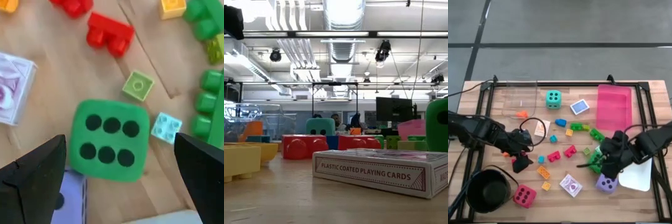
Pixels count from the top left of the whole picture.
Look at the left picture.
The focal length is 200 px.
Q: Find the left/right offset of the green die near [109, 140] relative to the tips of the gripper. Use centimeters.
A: left 0.6
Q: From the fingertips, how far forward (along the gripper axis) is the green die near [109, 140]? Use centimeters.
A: 8.4
